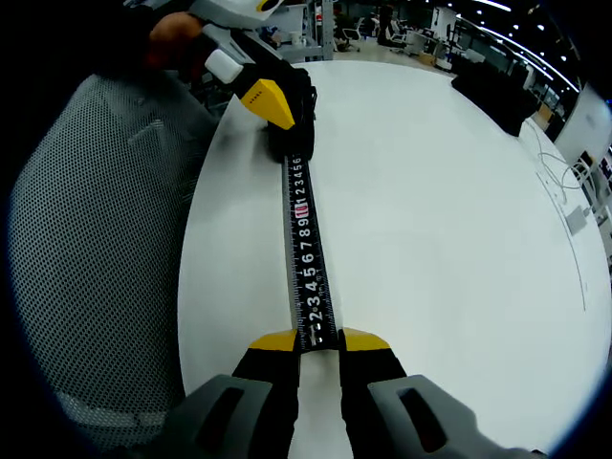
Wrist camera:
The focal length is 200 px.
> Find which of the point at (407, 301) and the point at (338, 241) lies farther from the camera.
the point at (338, 241)
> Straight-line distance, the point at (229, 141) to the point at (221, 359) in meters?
0.243 m
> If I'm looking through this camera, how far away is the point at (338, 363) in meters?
0.116 m
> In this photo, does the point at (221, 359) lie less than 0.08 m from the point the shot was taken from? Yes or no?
no
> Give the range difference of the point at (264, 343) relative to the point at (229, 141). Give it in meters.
-0.141 m
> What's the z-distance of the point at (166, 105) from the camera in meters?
0.174 m
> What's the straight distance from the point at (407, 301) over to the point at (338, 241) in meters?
0.071 m
